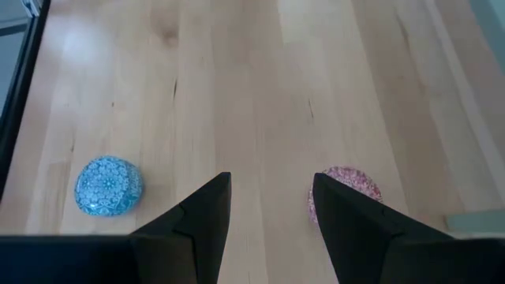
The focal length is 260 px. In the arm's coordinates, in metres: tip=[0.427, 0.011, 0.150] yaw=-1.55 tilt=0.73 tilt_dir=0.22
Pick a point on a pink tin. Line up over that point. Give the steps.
Pink tin: pixel (356, 180)
Going straight down, the gripper lands at: (290, 213)
Gap right in the image ≈ 0.059 m
Gap up in the image ≈ 0.024 m
Image right, in the arm's axes = (cos(yaw), sin(yaw)) = (cos(-1.55), sin(-1.55)) = (0.021, -1.000)
Image up, in the arm's axes = (-sin(yaw), cos(yaw)) = (1.000, 0.021)
Move = gap right · image right + gap up · image up = 0.059 · (0.021, -1.000) + 0.024 · (1.000, 0.021) = (0.025, -0.058) m
Goal = tip + move = (0.427, 0.011) + (0.025, -0.058) = (0.452, -0.047) m
Distance to move = √(0.025² + (-0.058)²) = 0.063 m
Lined up before moving (within 0.02 m)? 0.063 ≥ 0.02, so no
